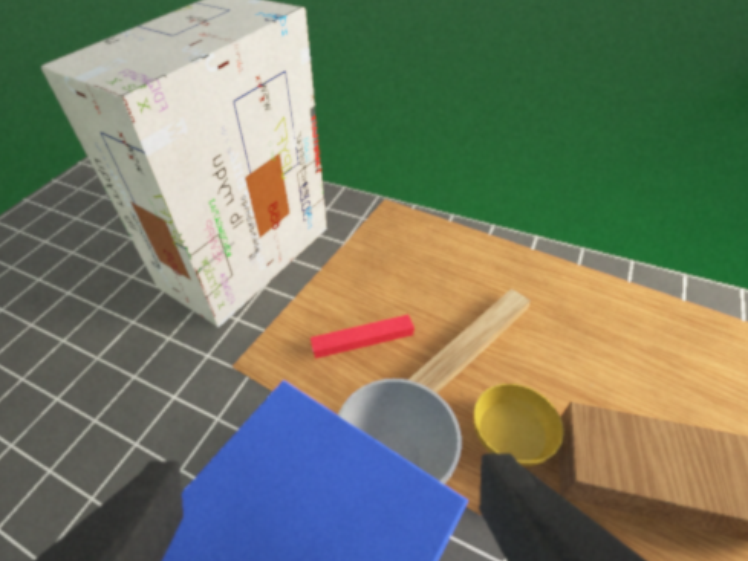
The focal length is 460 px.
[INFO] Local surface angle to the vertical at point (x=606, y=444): 90 deg
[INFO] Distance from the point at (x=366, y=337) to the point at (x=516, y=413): 14 cm
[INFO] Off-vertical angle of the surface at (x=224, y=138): 0 deg
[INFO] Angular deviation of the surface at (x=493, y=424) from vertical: 90 deg
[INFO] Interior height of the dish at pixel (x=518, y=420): 2 cm
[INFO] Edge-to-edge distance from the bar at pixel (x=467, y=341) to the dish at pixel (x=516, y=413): 3 cm
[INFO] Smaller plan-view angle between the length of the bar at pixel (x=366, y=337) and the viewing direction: 73 deg
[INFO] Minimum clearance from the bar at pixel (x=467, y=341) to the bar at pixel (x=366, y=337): 3 cm
